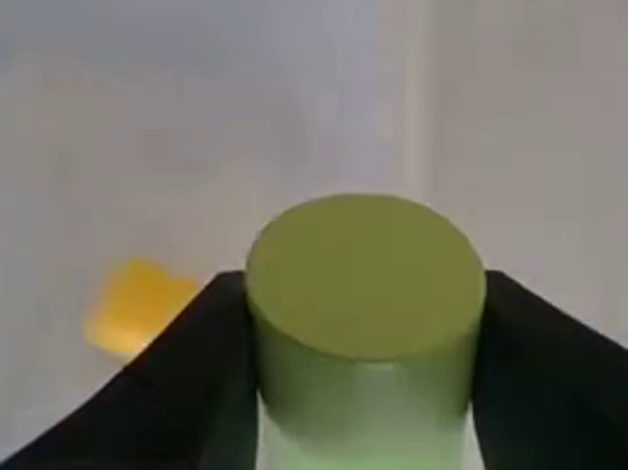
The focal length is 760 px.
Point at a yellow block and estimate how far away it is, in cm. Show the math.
Location: (137, 309)
Edges: (94, 343), (167, 270)
Size in pixels = √((167 - 94)² + (343 - 270)²) = 103 px
Actual size ≈ 3.1 cm
Distance from the camera = focal length · actual size / size in pixels = 760 · 3.1 / 103 = 22.9 cm
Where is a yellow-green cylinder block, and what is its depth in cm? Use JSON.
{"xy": [365, 334], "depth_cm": 8.8}
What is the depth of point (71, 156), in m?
0.276
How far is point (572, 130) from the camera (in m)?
0.299
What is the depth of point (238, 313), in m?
0.089
